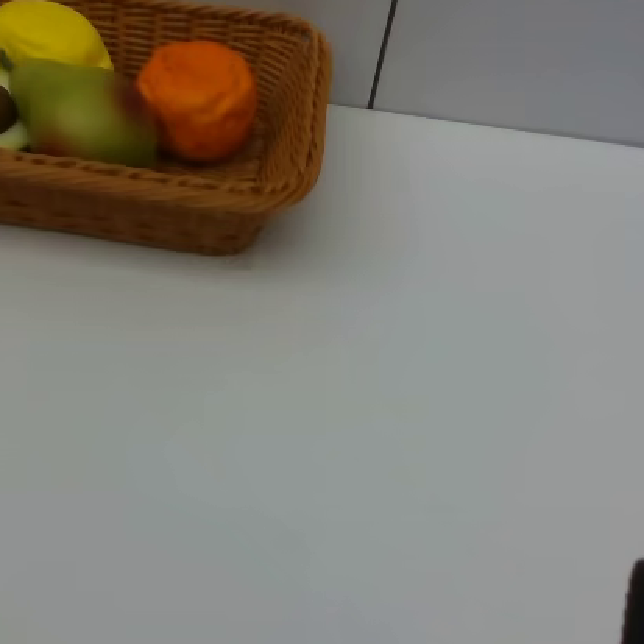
| distance from camera to the toy lemon seen at (30, 30) | 55.9 cm. |
| the orange depth estimate | 54.7 cm. |
| gripper opening for the orange | 6.5 cm. |
